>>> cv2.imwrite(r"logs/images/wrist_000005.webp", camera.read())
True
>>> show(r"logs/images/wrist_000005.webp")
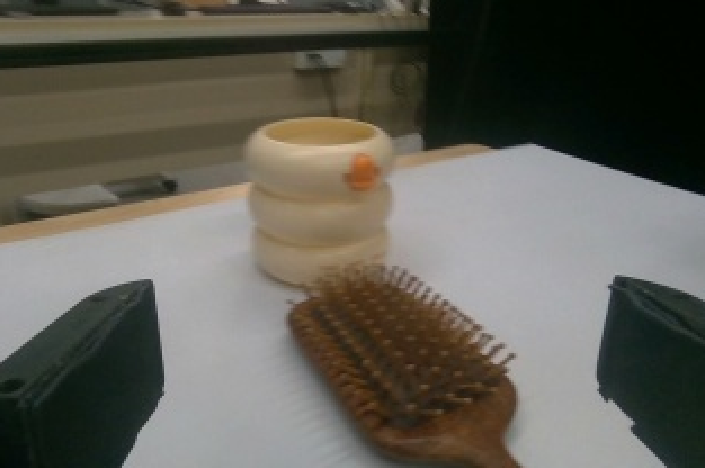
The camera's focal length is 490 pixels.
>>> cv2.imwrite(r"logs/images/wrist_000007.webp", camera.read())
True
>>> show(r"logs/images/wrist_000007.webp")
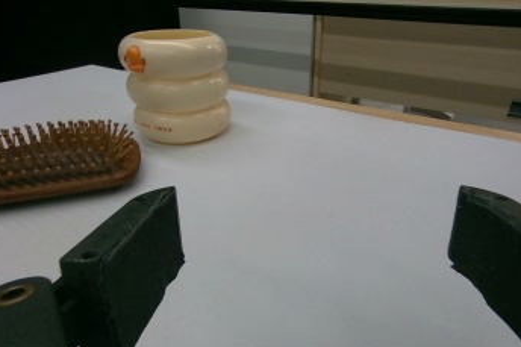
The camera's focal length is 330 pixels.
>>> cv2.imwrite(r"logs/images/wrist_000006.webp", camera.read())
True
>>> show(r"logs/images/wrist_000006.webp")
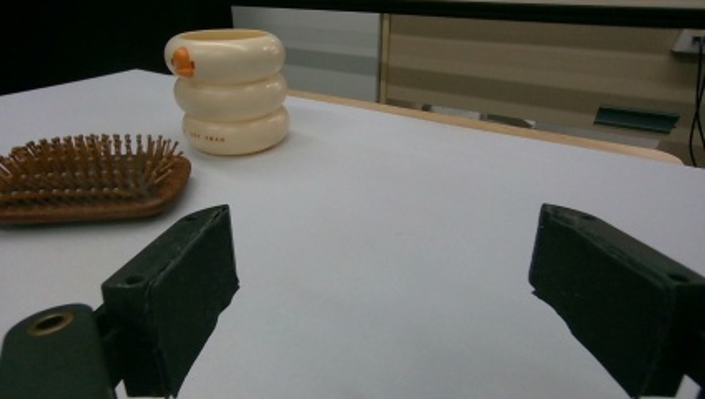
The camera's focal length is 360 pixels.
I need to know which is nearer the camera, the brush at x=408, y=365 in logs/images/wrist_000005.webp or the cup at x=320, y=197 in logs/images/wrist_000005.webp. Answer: the brush
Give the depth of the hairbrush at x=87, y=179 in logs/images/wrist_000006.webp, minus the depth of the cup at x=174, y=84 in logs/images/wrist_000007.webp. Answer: -5.4 cm
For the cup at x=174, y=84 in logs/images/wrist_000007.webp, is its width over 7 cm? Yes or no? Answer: yes
